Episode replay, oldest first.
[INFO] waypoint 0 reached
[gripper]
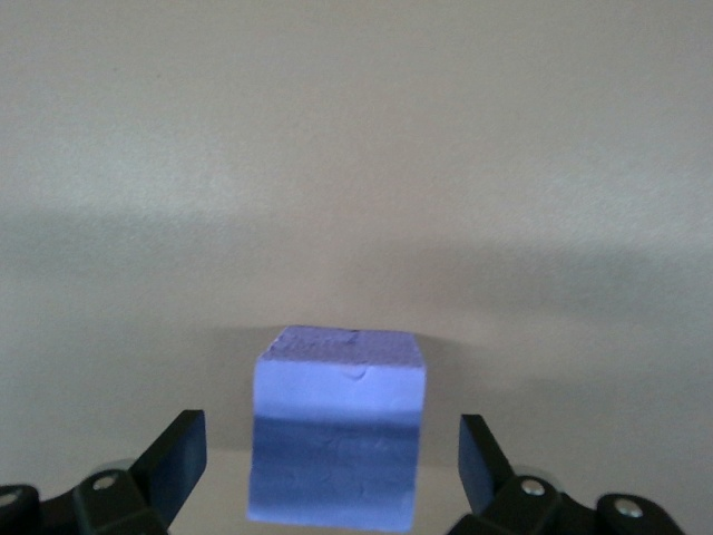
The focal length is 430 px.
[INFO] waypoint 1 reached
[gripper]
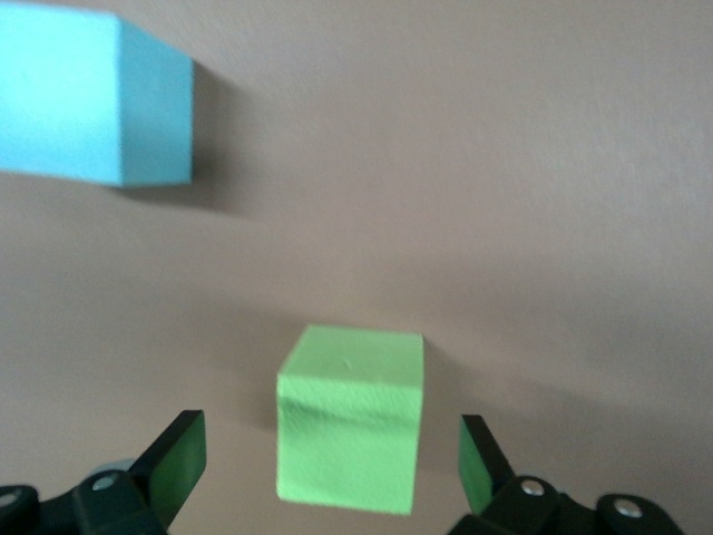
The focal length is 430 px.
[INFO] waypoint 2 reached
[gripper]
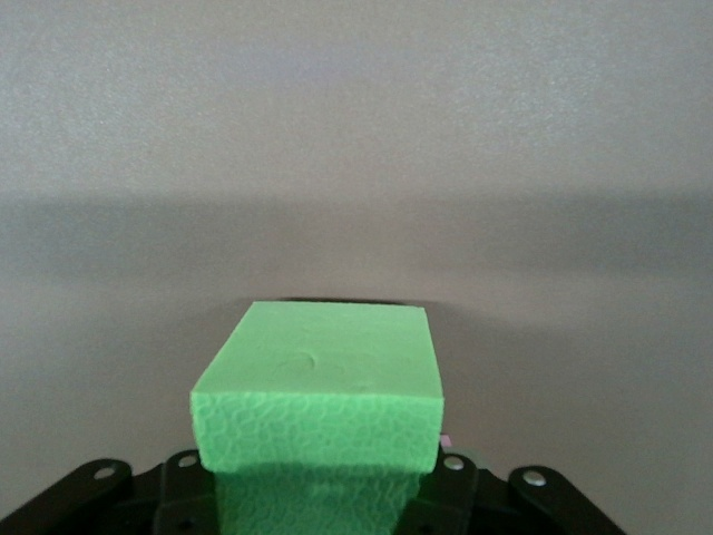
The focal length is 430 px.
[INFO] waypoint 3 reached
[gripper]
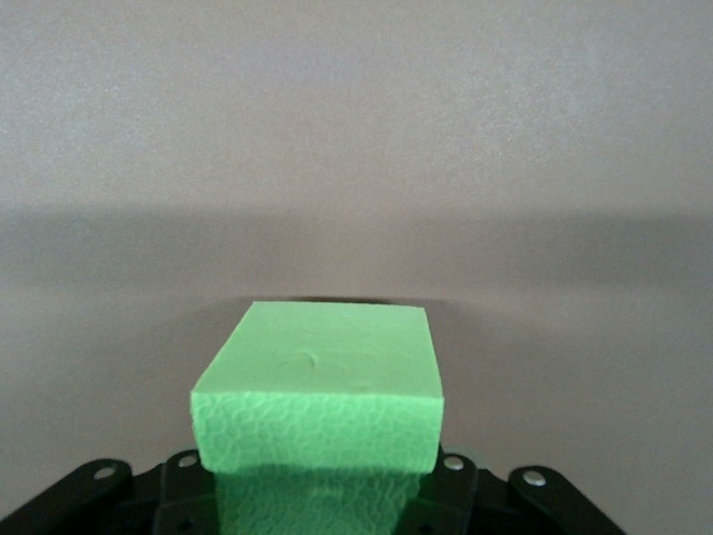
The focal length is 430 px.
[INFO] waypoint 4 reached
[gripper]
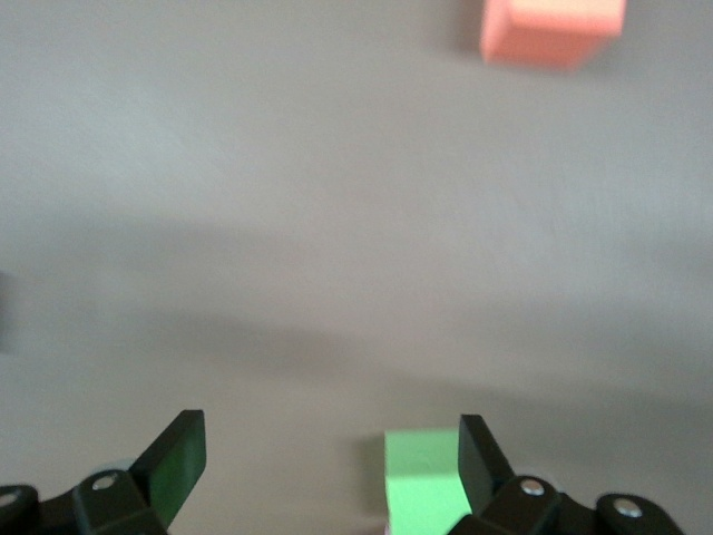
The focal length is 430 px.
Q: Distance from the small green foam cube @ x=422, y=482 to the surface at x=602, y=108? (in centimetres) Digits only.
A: 28.2
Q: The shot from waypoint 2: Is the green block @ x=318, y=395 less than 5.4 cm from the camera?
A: no
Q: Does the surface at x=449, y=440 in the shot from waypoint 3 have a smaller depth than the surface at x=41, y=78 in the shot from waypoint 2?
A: no
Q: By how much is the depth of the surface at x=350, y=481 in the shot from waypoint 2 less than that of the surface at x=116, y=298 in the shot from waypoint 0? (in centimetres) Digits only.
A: 9.7
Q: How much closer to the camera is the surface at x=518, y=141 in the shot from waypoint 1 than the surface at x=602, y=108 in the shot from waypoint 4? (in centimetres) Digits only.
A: 8.5
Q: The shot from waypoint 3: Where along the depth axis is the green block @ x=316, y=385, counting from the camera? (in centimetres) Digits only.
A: 10.1
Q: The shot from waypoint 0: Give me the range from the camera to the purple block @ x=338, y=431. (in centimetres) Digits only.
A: 14.5
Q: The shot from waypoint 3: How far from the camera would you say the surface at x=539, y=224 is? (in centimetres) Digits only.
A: 17.1
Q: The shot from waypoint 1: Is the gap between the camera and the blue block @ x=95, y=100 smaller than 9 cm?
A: no
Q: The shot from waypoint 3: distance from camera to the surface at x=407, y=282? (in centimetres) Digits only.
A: 17.4
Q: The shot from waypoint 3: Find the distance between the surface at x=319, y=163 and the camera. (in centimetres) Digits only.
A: 16.3
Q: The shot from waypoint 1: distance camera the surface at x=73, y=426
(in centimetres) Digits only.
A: 25.6
